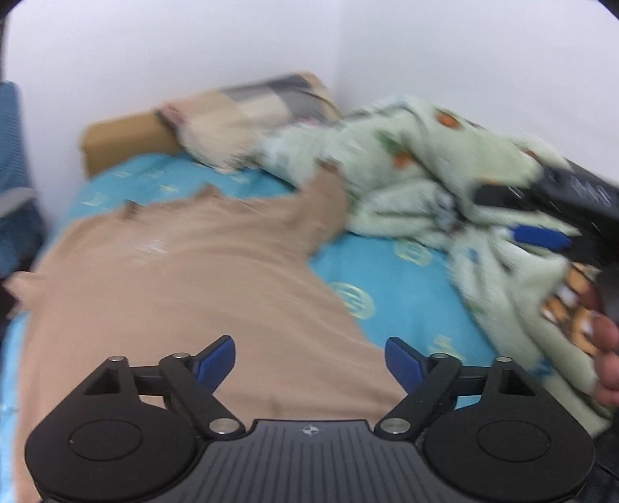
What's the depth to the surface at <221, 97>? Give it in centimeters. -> I'd estimate 92 cm.
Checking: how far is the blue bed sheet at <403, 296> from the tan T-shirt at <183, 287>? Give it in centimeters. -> Roughly 32 cm.
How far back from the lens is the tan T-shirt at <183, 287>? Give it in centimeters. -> Approximately 36 cm.
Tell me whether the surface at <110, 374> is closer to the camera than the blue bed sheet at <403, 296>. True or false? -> true
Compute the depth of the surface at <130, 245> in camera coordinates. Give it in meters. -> Roughly 0.45 m.
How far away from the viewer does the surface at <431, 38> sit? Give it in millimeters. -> 709 mm from the camera.
